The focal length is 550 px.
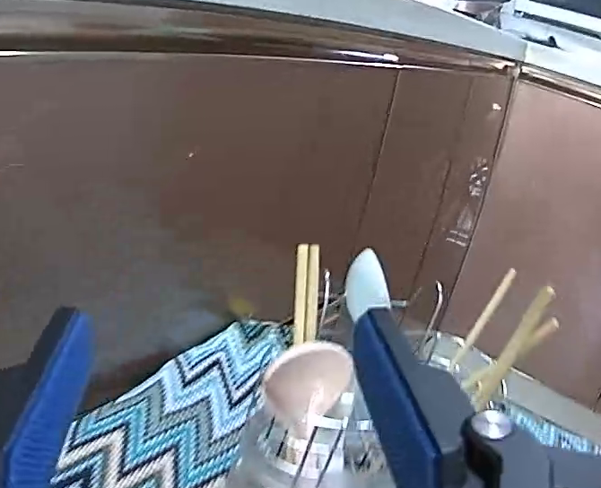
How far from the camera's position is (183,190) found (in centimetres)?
40.6

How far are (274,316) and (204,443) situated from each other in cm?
23.7

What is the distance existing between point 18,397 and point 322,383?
0.214 m

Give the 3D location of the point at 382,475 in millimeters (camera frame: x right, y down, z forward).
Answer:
(48, 128, 284)

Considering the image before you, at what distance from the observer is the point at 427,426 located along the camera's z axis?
0.089 m

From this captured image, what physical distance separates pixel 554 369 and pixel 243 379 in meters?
0.968

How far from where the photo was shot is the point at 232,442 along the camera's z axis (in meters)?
0.393

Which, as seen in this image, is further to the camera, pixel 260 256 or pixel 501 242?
pixel 501 242

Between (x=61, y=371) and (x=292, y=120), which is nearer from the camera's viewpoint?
(x=61, y=371)

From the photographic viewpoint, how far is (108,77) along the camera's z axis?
308mm

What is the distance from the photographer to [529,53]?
3.405ft

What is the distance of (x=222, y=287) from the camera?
1.646 ft

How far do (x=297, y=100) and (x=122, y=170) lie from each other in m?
0.187

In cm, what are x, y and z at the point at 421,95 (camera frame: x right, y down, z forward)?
(16.0, -18.8, 68.8)

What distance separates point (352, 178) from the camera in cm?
61.8

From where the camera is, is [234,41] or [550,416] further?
[550,416]

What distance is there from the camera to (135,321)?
16.76 inches
